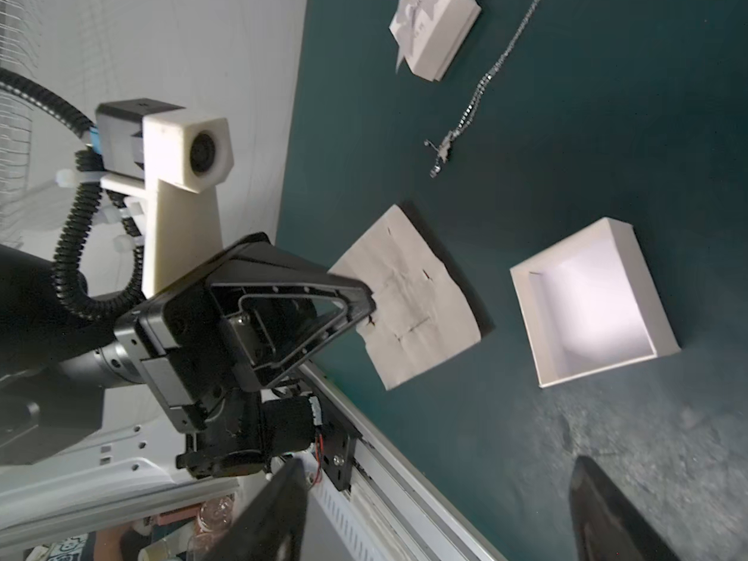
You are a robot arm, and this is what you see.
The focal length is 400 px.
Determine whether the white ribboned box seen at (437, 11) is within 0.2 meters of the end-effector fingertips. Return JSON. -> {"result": false}
